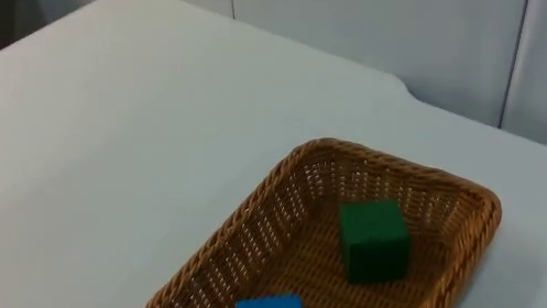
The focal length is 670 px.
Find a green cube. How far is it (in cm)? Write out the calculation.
Location: (375, 239)
Opposite edges: (371, 201), (379, 282)
Span in pixels = √((379 − 371)² + (282 − 201)²) = 81 px
Actual span ≈ 6.9 cm
Distance from the camera = focal length × actual span / span in pixels = 670 × 6.9 / 81 = 57.1 cm
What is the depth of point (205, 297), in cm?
54.0
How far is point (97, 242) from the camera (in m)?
0.65
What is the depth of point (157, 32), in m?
0.93
